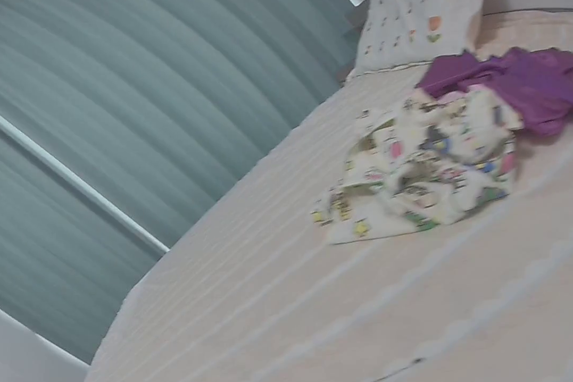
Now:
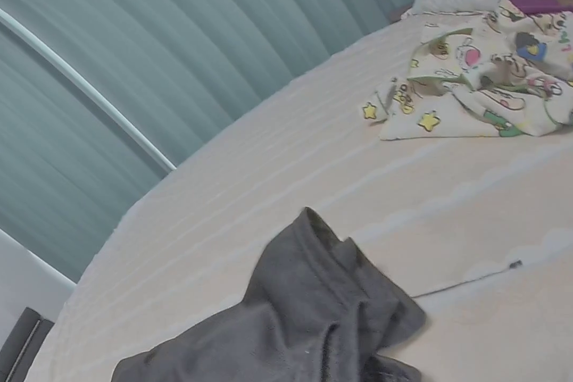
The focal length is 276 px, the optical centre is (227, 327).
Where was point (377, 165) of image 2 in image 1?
[325, 271]
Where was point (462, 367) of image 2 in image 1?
out of view
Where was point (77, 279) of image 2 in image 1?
[89, 360]
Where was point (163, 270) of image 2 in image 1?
[169, 364]
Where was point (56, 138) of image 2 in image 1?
[55, 230]
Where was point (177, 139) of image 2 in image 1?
[166, 222]
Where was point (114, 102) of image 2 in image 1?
[105, 194]
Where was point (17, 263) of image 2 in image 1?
[27, 347]
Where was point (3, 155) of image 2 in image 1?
[7, 247]
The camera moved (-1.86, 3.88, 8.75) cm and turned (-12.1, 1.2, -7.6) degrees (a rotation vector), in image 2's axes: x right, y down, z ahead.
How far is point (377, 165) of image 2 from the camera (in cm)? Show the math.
Match in image 1: (325, 271)
Lens distortion: too large to triangulate
Depth by eye ≈ 23.2 cm
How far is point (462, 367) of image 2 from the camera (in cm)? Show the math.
Match in image 1: out of view, so can't triangulate
Depth by eye ≈ 11.0 cm
